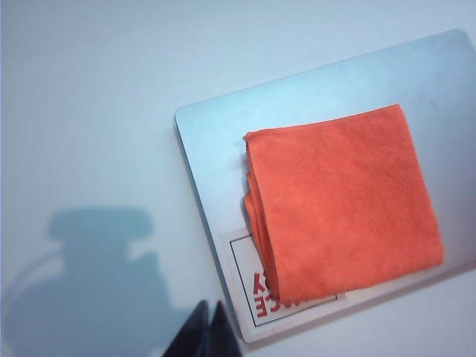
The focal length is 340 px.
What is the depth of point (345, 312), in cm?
31.3
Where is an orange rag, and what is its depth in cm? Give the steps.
Pixel: (343, 219)
Edges: (250, 224), (423, 180)
Size in pixels = √((423 - 250)² + (224 - 180)²) = 179 px
Real size ≈ 15.9 cm
Depth = focal length · real size / size in pixels = 340 · 15.9 / 179 = 30.2 cm
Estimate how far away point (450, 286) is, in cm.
32.1
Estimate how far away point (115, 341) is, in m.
0.301
